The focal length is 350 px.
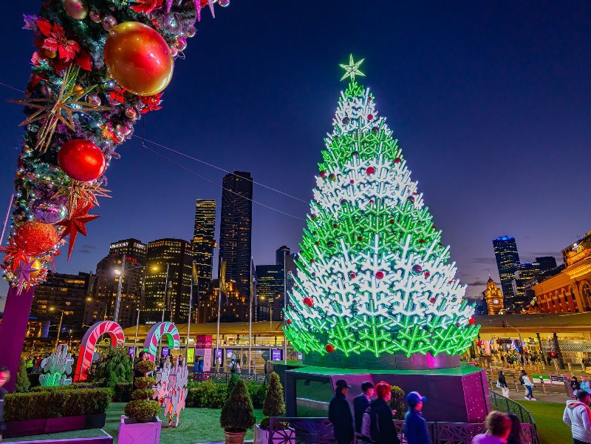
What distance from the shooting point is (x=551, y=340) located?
37.2m

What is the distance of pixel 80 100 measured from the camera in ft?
18.4

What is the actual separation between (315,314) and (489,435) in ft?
26.4

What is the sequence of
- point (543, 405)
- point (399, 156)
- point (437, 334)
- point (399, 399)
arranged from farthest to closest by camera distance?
1. point (543, 405)
2. point (399, 156)
3. point (437, 334)
4. point (399, 399)

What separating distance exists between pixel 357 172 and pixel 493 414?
32.0 feet

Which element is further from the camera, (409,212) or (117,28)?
(409,212)

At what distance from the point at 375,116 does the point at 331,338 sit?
28.2ft

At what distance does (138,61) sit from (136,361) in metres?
21.0

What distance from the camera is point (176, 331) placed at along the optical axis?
15.8m

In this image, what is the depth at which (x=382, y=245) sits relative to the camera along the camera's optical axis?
38.0 ft

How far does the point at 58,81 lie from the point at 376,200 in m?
9.81

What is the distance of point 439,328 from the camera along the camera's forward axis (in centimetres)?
1085

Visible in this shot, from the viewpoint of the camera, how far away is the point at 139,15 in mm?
5387

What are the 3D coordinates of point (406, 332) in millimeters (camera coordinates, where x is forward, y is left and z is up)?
(10670, -3340, -3338)

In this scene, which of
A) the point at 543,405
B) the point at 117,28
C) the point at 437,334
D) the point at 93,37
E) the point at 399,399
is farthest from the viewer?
the point at 543,405

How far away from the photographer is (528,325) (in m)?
35.8

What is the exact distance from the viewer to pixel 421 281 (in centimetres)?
1093

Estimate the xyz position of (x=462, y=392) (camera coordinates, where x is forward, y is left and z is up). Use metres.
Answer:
(8.96, -4.17, -4.28)

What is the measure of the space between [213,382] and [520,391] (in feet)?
57.8

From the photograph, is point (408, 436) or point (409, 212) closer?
point (408, 436)

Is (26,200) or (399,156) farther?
(399,156)

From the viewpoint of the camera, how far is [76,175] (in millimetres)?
5492

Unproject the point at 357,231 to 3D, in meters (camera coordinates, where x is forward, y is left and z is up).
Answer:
(12.12, -2.14, -0.35)
